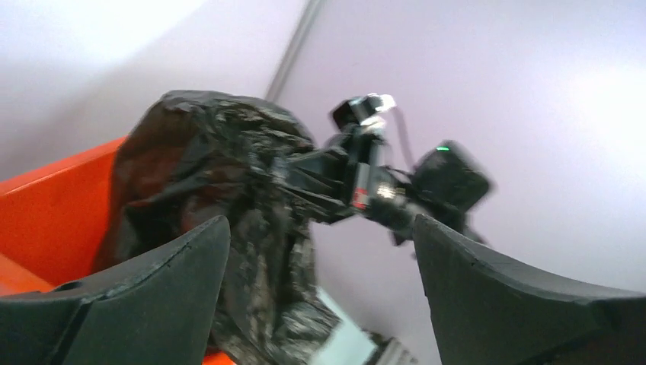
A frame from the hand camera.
Operator: how far to the black trash bag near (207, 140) from the fingertips
Measure in cm. Roughly is fine.
Robot: 18
Operator: gripper has to go right for the bin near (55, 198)? Yes or no?
Robot: no
Operator: What distance is the bin from the camera at? Measure in cm. Roughly is fine.
Robot: 39
